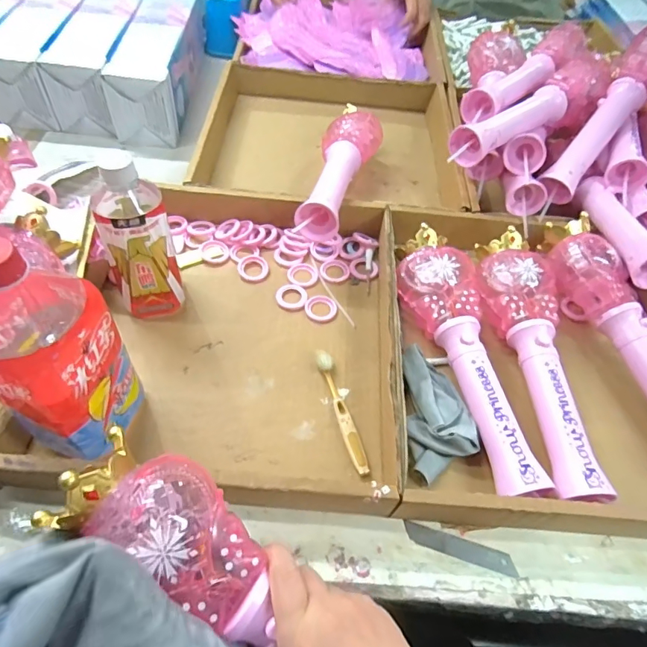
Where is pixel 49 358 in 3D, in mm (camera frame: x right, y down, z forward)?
(-184, 23, 308)

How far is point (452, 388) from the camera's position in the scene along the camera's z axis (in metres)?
0.484

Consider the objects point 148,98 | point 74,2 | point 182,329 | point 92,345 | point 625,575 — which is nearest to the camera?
point 92,345

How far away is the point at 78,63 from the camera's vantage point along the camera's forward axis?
64.9 centimetres

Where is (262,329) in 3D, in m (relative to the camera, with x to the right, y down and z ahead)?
(-0.070, 0.006, 0.525)

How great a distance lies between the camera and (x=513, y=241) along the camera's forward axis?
0.553 meters

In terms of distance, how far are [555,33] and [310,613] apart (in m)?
0.820

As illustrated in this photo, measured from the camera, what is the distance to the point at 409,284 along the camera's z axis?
0.520 metres

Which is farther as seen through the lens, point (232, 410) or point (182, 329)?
point (182, 329)

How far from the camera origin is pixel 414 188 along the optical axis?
0.701 metres

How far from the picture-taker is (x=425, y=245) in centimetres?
54.4

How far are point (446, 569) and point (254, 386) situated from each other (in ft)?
0.809

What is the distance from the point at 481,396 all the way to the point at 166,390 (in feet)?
1.036

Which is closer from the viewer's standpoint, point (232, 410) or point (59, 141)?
point (232, 410)

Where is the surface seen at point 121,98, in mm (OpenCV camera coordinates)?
(-294, -328, 667)

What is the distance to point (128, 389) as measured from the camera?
0.416 m

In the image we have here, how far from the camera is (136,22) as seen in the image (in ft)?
2.405

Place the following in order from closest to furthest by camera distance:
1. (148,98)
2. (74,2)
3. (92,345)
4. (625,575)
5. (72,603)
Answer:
1. (72,603)
2. (92,345)
3. (625,575)
4. (148,98)
5. (74,2)

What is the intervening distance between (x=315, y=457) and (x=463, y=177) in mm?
440

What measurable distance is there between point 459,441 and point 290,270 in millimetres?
286

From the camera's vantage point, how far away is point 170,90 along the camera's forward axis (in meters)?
0.681

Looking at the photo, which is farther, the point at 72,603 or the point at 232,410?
the point at 232,410

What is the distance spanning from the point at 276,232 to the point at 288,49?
424mm
